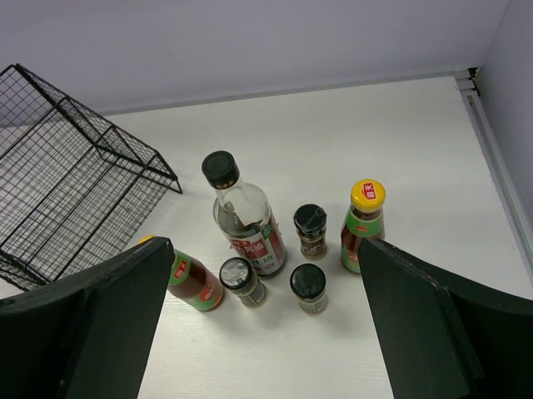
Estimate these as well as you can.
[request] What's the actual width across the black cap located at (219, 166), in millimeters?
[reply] 30 mm
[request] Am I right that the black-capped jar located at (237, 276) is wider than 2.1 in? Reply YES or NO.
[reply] NO
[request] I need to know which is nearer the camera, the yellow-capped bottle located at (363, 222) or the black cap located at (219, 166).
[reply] the black cap
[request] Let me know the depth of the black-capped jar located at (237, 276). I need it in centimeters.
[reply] 39.3 cm
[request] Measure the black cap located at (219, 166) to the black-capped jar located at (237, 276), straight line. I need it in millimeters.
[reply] 155 mm
